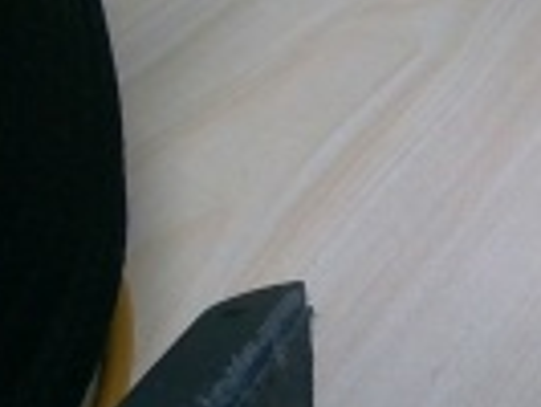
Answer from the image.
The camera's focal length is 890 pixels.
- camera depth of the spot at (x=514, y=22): 0.244 m.
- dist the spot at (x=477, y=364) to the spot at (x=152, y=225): 0.085 m.
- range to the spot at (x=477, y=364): 0.171 m.
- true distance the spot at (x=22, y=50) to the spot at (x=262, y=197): 0.069 m.
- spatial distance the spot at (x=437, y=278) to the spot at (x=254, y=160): 0.059 m.
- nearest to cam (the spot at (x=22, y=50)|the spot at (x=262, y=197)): The spot at (x=22, y=50).
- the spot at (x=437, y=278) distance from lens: 0.188 m.
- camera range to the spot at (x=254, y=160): 0.225 m.
